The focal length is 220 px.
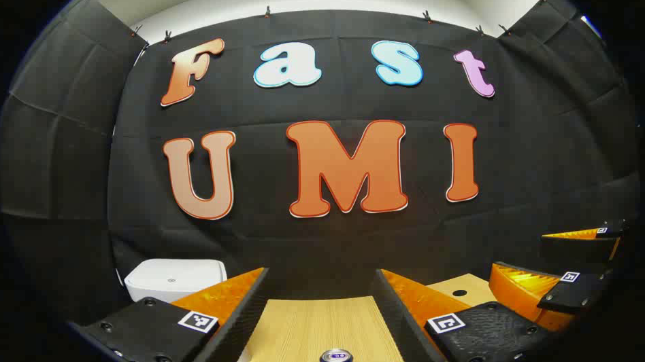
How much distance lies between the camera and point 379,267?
0.69m

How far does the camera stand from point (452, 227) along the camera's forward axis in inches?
26.74

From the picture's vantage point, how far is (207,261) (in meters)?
0.49

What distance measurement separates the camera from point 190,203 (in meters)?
0.67

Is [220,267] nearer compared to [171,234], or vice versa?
[220,267]

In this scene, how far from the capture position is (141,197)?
65.3 cm

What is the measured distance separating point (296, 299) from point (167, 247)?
555 mm

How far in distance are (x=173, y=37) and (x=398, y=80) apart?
1.19 meters

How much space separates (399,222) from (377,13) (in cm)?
101.1

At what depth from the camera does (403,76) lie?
673 millimetres

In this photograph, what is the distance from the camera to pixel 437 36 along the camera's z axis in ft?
2.17

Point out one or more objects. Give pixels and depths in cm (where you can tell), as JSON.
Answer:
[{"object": "white bin", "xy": [176, 279]}, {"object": "table", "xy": [299, 335], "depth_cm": 49.5}]

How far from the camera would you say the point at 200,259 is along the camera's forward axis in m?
0.68

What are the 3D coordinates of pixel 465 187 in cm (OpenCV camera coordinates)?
(50.7, 3.1, 65.4)

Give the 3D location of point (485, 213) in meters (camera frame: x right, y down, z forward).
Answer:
(0.639, 0.155, 0.675)

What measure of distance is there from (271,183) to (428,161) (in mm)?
522

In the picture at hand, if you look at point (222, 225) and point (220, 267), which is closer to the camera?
point (220, 267)
